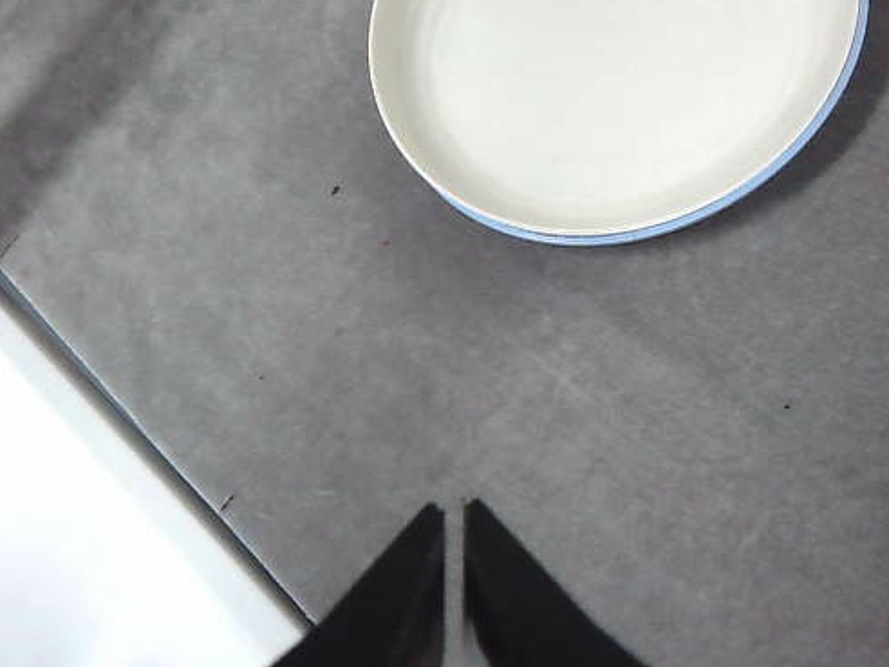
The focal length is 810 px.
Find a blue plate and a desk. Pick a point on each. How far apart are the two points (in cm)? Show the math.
Blue plate: at (841, 73), depth: about 30.3 cm
Desk: at (617, 429), depth: about 32.2 cm
Difference across the image: about 15.6 cm
Depth difference = 32.2 - 30.3 = 1.9 cm
Straight-line distance = sqrt(difference across the image^2 + depth difference^2) = sqrt(15.6^2 + 1.9^2) = 15.7 cm
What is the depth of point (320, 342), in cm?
38.2
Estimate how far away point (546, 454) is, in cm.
32.9
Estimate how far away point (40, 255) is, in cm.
46.0
